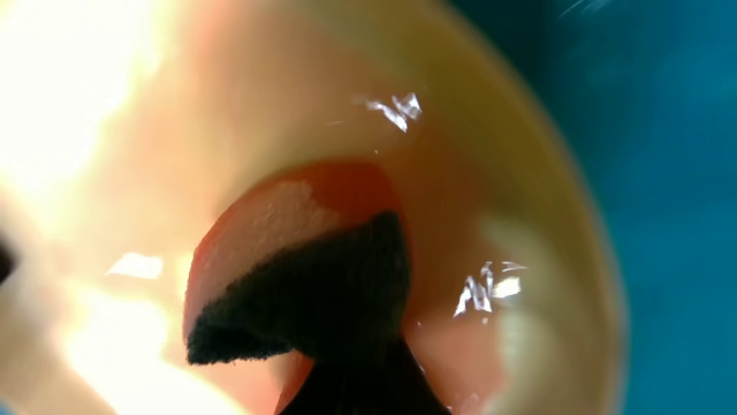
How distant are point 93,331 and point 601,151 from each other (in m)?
0.156

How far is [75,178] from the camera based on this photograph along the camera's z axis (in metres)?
0.102

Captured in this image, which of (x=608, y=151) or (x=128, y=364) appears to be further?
(x=128, y=364)

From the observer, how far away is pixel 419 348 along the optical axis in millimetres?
96

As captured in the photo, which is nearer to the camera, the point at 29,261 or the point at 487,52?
the point at 487,52

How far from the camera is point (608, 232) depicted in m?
0.078

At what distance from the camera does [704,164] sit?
6.9cm

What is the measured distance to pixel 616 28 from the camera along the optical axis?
2.46 inches

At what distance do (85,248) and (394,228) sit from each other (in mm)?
98

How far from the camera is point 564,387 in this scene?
3.75 inches

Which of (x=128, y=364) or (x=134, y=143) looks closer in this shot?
(x=134, y=143)

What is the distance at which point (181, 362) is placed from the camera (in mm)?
120

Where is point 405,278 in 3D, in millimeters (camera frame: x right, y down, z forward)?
(9, 16, 84)

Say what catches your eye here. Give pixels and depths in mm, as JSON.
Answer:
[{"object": "wet plate", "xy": [128, 128], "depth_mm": 92}]

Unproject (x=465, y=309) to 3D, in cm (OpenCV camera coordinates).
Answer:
(2.5, 2.5, 9.1)

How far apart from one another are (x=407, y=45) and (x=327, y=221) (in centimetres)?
3.9

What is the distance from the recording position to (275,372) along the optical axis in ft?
0.362
